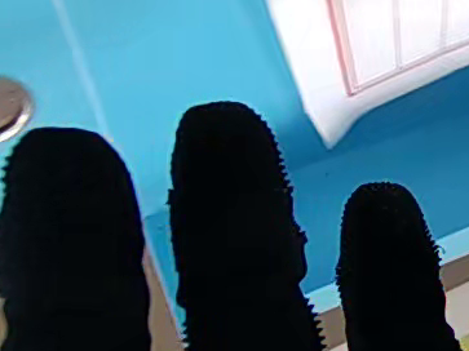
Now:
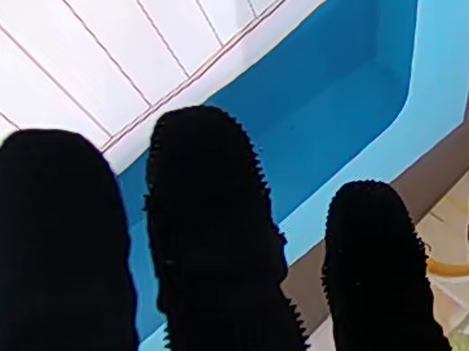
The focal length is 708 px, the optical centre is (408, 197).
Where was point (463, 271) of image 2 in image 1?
out of view
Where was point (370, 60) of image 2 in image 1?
out of view
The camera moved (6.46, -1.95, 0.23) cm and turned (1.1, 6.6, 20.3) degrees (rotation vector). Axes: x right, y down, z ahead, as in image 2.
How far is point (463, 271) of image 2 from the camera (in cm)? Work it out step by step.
In image 1: out of view, so can't triangulate
Depth by eye ≈ 52.4 cm
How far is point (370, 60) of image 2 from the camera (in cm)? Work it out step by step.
In image 1: out of view, so can't triangulate
Depth by eye ≈ 33.7 cm
